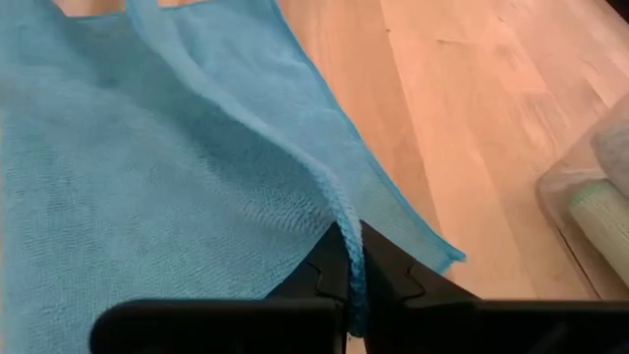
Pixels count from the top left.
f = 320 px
10 centimetres: is point (x=446, y=97) farther than that from the camera? Write 1 for yes and 0 for no.
=> 1
Would point (x=21, y=295) be more than 10 centimetres from the camera in this shot? Write 1 for yes and 0 for no.
=> 1
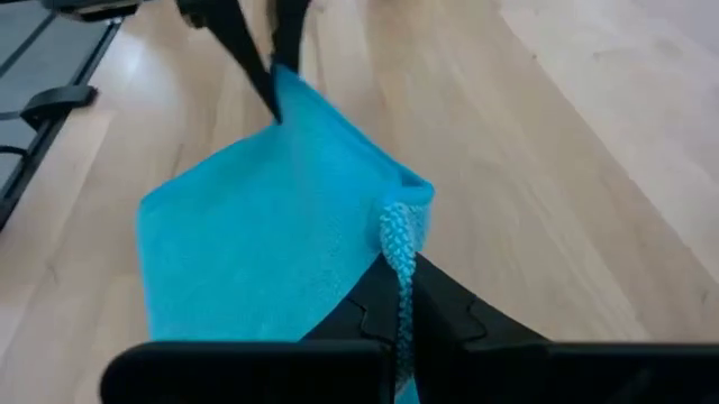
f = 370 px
10 centimetres: is point (x=692, y=273) farther than that from the camera? Write 1 for yes and 0 for no.
=> 1
Would point (x=508, y=33) be more than 20 centimetres from the camera in this shot? Write 1 for yes and 0 for no.
=> 1
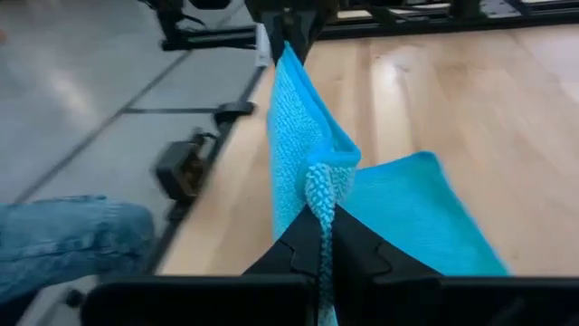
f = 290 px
120 centimetres: is point (x=64, y=72) farther than that from the camera? Write 1 for yes and 0 for no.
=> 1
Would point (x=540, y=225) be more than 13 centimetres from the camera in this shot? Write 1 for yes and 0 for no.
=> 1
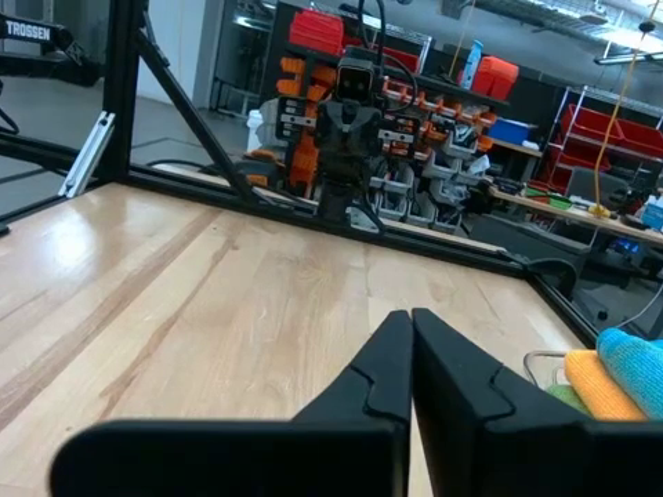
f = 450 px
180 centimetres: is point (x=640, y=269) farther than that from the camera? Write 1 for yes and 0 for no.
=> 1
Would point (x=441, y=108) be more than 490 centimetres from the camera in this shot? Write 1 for yes and 0 for no.
=> 0
